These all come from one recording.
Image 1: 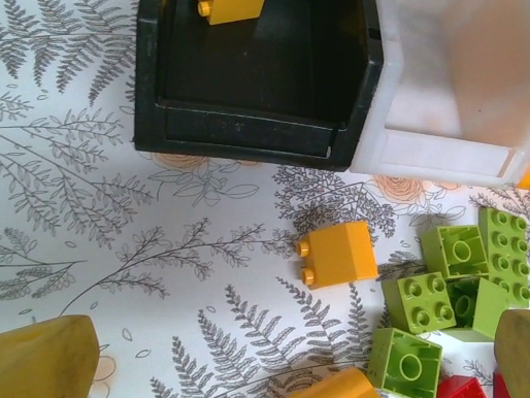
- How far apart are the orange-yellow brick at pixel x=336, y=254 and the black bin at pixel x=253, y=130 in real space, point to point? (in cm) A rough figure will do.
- around 8 centimetres
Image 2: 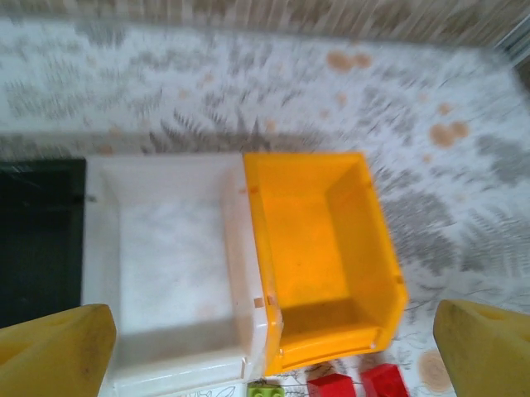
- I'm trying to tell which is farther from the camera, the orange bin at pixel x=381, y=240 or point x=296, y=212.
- point x=296, y=212
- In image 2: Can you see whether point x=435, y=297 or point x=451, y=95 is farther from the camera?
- point x=451, y=95
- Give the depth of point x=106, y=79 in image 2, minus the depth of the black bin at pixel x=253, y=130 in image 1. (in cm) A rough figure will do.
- 15 centimetres
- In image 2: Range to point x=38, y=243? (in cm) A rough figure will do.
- around 28 centimetres
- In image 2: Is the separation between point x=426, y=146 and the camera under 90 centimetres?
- yes
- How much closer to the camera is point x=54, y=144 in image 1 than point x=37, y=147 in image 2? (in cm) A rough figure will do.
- 9 centimetres
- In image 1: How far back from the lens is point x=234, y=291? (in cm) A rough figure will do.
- around 22 centimetres
